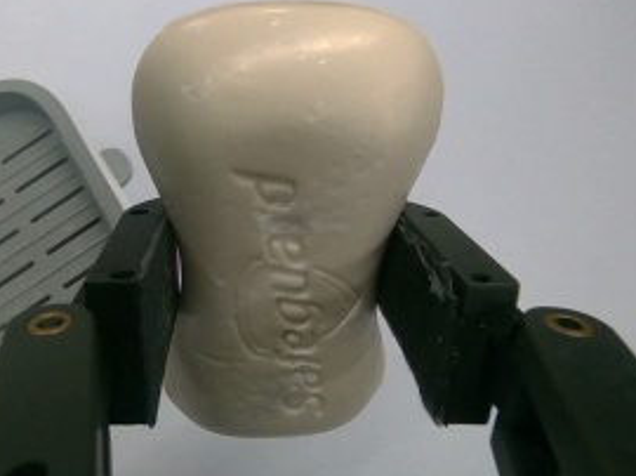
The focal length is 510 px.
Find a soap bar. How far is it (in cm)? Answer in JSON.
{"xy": [286, 90], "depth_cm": 7.8}
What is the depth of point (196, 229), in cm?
9.3
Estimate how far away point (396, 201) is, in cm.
9.4
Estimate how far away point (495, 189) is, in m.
0.27
